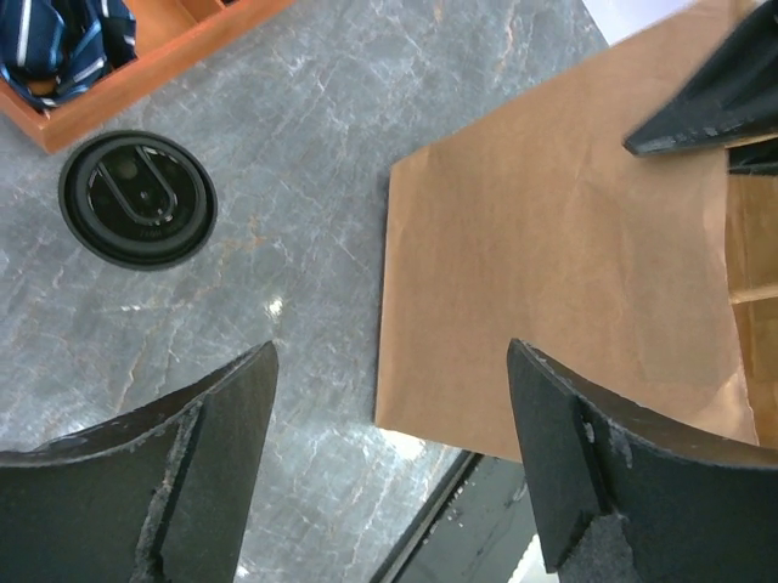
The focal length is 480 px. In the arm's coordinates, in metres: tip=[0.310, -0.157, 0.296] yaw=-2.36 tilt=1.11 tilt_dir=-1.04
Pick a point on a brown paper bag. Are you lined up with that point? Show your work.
Brown paper bag: at (530, 231)
Going straight down, the gripper lands at: (240, 368)
Gap right in the image ≈ 0.140 m
Gap up in the image ≈ 0.083 m
Image right, in the arm's axes = (cos(yaw), sin(yaw)) = (cos(-2.36), sin(-2.36)) = (-0.710, -0.704)
Image up, in the arm's axes = (-sin(yaw), cos(yaw)) = (0.704, -0.710)
Move = gap right * image right + gap up * image up = 0.140 * (-0.710, -0.704) + 0.083 * (0.704, -0.710) = (-0.041, -0.157) m
Target = tip + move = (0.310, -0.157) + (-0.041, -0.157) = (0.269, -0.314) m
Length of the move = sqrt((-0.041)^2 + (-0.157)^2) = 0.162 m
Lined up (within 0.02 m)? 0.162 >= 0.02, so no
